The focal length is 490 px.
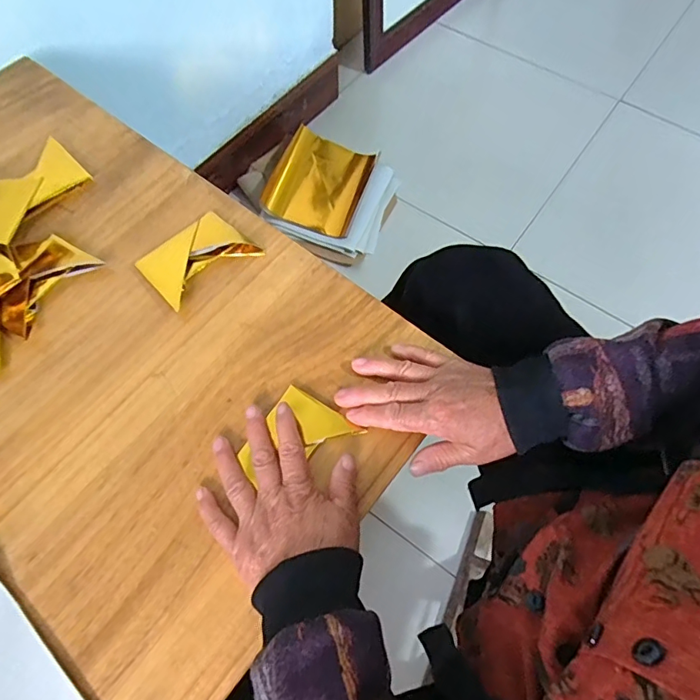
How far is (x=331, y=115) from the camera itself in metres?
1.319

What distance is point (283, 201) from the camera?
107.8 centimetres

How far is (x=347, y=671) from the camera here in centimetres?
26.2

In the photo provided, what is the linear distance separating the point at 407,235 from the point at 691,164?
762mm

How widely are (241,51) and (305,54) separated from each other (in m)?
0.187

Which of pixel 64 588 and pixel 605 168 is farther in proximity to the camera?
pixel 605 168

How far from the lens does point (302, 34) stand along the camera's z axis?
0.992 meters

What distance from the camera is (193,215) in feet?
1.638

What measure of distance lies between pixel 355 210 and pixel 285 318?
2.181 ft

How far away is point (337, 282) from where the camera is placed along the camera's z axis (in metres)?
0.464

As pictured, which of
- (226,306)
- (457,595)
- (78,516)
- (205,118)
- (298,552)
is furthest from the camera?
(205,118)

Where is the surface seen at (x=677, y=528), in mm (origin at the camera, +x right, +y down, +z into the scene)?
(155, 84, 230)

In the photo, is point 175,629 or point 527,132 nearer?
point 175,629

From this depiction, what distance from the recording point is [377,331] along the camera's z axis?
0.444 m

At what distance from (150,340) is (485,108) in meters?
1.250

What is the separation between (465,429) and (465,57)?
4.181 feet

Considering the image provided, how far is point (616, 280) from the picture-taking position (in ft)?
5.020

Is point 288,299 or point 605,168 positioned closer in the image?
point 288,299

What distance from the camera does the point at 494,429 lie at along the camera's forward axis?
35.9cm

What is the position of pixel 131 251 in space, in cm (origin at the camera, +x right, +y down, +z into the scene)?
(-21.5, -9.6, 47.9)

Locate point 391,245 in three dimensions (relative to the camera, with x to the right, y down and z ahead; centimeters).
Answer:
(9.0, -22.6, 105.0)

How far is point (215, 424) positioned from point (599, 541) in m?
0.303

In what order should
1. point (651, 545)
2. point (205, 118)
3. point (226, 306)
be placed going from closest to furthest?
point (651, 545) < point (226, 306) < point (205, 118)
